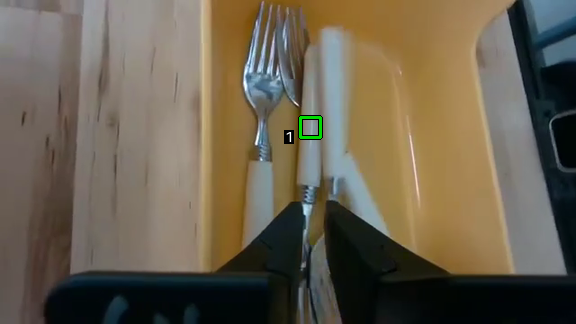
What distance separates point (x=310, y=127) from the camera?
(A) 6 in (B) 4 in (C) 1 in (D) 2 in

A

